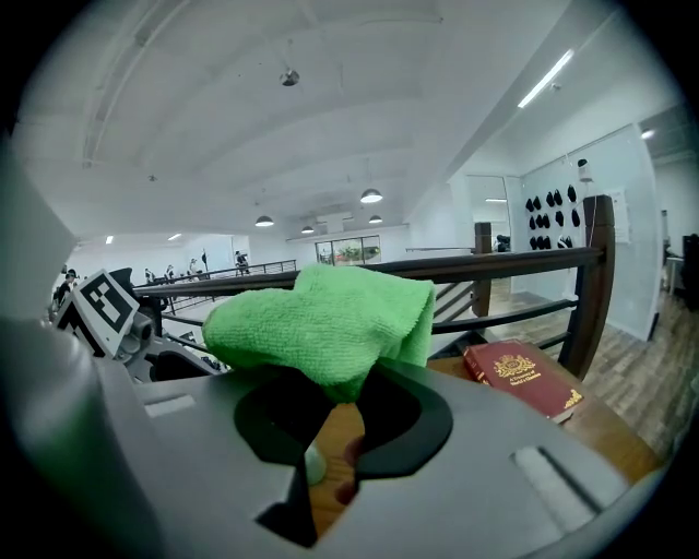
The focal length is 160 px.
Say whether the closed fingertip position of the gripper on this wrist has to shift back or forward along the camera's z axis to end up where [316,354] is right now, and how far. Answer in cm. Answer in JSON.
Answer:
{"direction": "back", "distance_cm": 4.2}

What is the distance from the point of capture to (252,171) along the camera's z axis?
11.007 ft

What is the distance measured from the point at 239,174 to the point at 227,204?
1317 millimetres

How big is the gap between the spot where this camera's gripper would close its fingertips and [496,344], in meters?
0.489

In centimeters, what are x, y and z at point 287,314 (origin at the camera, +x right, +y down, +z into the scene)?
(-2.9, 1.9, 7.2)

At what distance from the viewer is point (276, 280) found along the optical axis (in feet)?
1.784

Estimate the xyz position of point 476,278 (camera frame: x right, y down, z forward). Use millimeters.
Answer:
(388, 17, 439)

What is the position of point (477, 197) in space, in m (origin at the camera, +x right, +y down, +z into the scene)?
(2.381, -1.437, 2.494)

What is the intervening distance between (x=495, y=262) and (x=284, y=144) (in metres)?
3.932

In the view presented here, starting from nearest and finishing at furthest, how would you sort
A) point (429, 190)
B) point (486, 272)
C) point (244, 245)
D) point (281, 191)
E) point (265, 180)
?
point (486, 272)
point (429, 190)
point (265, 180)
point (281, 191)
point (244, 245)

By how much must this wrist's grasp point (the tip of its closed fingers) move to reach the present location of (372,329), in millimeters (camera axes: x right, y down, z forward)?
(17, -27, -32)

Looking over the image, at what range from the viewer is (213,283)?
0.615 m

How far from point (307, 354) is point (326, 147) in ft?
13.306

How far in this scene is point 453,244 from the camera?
2.622 metres

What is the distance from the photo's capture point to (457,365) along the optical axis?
37.4cm

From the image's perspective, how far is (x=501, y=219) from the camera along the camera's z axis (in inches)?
97.55

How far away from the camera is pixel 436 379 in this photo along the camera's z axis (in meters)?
0.064

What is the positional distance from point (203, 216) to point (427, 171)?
18.339 ft

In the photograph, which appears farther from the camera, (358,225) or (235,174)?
(358,225)

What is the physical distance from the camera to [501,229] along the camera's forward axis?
102.46 inches

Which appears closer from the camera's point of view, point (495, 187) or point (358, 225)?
point (495, 187)

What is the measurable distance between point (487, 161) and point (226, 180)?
19.320 ft

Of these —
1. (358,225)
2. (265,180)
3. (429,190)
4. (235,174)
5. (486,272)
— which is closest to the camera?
(486,272)

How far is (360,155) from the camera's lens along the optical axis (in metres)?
3.360

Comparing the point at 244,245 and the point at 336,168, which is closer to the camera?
the point at 336,168

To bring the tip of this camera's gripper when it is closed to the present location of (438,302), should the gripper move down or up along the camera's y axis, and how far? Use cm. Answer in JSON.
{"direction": "down", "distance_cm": 29.4}

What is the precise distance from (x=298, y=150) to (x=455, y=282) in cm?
395.6
